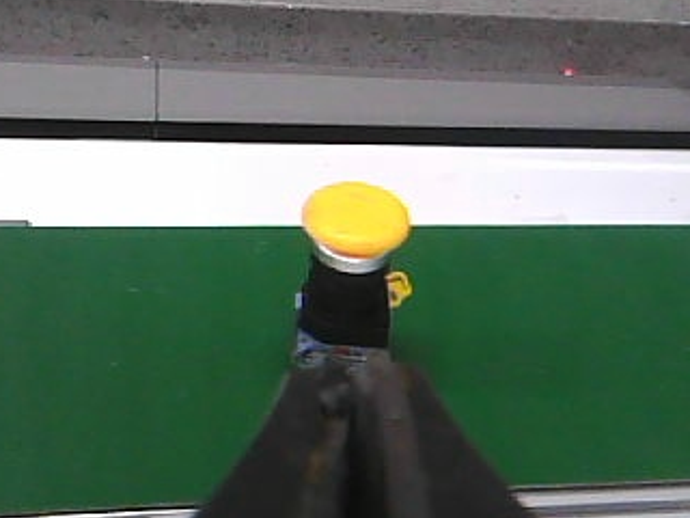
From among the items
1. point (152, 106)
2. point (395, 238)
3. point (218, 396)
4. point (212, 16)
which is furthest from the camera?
point (152, 106)

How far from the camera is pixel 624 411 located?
407 mm

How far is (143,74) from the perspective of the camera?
61.6 cm

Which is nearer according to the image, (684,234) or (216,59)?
(684,234)

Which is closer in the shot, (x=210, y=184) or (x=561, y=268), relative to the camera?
(x=561, y=268)

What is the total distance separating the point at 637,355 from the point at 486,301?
2.54 inches

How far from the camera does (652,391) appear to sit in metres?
0.417

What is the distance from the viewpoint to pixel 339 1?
0.600 meters

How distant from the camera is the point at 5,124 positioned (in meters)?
0.628

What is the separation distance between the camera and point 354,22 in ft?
1.975

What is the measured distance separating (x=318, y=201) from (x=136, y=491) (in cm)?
11.4

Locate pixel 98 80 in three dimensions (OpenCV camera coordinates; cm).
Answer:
(-14.4, -10.4, 61.5)

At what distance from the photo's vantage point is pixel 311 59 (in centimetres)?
61.6

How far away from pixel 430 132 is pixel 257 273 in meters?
0.257

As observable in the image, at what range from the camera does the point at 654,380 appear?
16.58 inches

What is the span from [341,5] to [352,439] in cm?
51.0

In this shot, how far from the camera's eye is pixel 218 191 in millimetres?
605

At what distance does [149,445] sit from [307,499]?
294 millimetres

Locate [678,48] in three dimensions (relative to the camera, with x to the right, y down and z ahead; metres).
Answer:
(0.204, -0.129, 0.641)

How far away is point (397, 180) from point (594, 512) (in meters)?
0.290

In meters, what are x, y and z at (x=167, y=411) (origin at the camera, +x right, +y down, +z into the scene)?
(-0.064, 0.054, 0.385)

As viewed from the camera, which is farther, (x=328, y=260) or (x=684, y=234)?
(x=684, y=234)

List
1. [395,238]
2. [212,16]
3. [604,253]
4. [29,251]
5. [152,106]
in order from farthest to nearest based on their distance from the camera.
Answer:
1. [152,106]
2. [212,16]
3. [604,253]
4. [29,251]
5. [395,238]
